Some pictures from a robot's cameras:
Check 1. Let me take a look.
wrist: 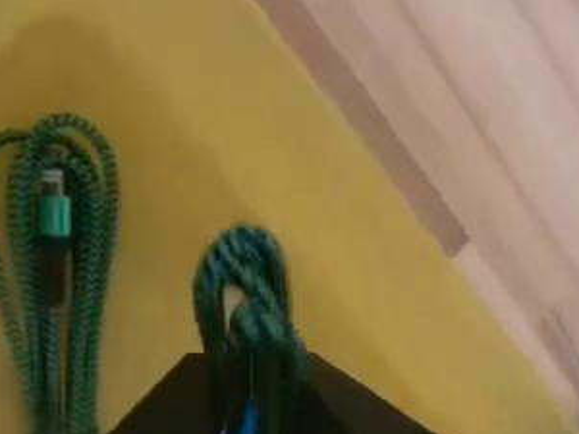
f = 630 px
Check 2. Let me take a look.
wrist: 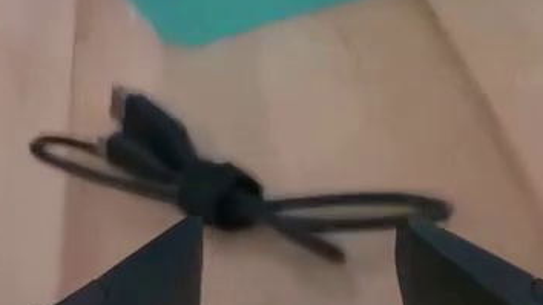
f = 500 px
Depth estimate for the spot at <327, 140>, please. 0.156 metres
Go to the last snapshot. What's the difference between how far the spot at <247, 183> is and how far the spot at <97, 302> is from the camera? 0.079 metres
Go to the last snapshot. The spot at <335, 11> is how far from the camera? 0.184 metres
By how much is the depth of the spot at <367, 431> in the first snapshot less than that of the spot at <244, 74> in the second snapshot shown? 0.103 metres
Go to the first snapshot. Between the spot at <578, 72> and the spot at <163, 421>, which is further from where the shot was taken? the spot at <578, 72>
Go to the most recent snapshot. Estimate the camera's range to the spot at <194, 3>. 0.172 metres
